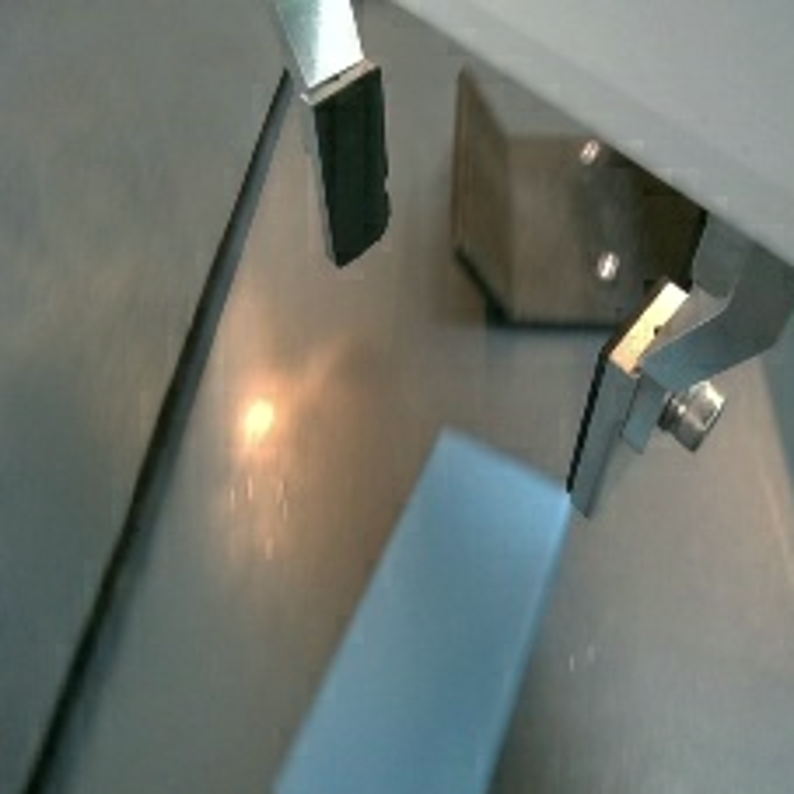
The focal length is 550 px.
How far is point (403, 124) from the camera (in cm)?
34.5
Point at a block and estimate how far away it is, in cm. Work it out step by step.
Location: (390, 771)
Edges: (351, 629), (513, 705)
Span in pixels = sqrt((513 - 351)^2 + (705 - 629)^2) = 179 px
Physical span ≈ 4.8 cm
Distance from the camera = focal length * physical span / span in pixels = 550 * 4.8 / 179 = 14.7 cm
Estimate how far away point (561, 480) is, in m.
0.218
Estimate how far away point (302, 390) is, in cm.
24.4
